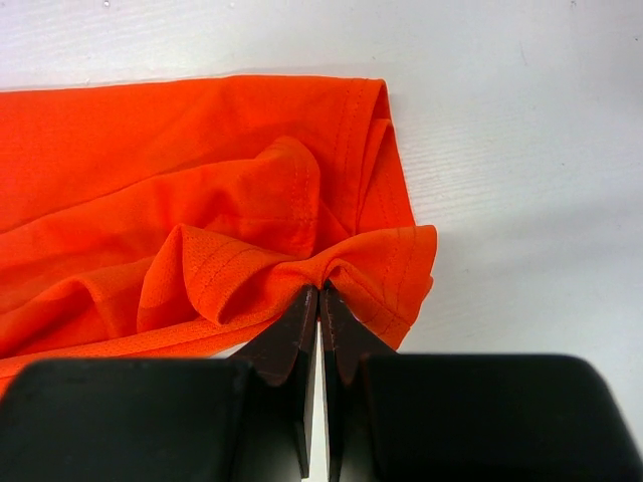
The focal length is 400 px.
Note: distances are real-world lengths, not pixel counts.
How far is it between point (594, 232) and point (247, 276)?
202 mm

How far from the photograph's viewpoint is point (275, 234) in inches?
7.76

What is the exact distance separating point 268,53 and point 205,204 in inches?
3.50

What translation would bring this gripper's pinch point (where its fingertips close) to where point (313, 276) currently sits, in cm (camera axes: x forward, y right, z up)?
(0.1, -0.2, 0.7)

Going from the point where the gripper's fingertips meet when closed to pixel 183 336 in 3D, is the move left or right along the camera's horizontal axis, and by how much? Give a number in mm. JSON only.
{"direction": "left", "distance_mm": 60}

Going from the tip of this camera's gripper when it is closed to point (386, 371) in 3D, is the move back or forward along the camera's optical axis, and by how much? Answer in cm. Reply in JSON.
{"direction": "back", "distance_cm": 11.1}

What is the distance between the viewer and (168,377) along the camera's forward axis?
1.33 inches

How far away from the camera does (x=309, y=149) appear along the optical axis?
0.674 ft

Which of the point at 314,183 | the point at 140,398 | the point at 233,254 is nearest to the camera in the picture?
the point at 140,398

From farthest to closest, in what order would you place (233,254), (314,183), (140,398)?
(314,183), (233,254), (140,398)

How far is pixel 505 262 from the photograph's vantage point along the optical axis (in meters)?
0.229

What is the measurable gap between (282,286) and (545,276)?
6.37 inches

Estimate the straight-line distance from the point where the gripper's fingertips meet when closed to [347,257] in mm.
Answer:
22

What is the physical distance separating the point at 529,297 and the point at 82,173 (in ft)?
0.852

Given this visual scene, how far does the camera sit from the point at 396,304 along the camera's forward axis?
0.548 feet

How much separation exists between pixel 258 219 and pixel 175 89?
85 mm

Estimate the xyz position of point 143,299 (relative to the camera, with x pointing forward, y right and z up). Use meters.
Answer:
(0.184, -0.082, -0.028)

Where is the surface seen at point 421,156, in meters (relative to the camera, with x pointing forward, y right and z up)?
(0.221, 0.058, 0.047)

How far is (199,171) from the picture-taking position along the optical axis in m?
0.198

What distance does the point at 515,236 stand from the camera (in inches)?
8.96

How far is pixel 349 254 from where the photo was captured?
163mm

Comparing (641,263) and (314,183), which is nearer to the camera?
(314,183)

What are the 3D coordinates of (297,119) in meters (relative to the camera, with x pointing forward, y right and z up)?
(0.206, -0.010, 0.062)

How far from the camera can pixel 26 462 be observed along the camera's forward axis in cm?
2.9

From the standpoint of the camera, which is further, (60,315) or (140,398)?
(60,315)

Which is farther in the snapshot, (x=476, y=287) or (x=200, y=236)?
(x=476, y=287)

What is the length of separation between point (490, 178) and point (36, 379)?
0.231 meters
